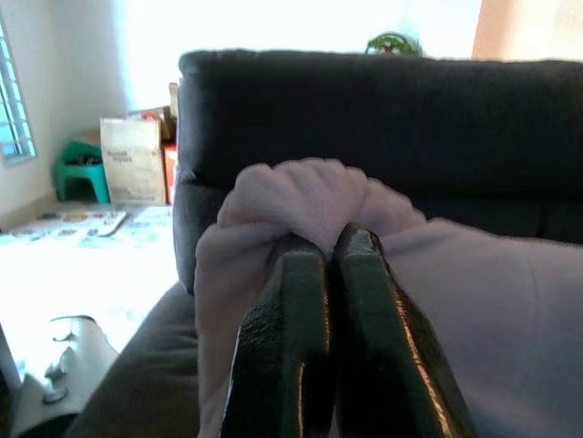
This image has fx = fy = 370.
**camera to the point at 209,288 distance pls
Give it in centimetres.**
12.1 centimetres

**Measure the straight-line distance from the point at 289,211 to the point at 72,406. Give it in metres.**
0.855 metres

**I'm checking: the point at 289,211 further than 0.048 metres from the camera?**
Yes

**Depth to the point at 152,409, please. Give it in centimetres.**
39.4 centimetres

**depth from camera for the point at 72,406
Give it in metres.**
0.725 metres

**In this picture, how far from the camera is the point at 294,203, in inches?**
4.0 inches

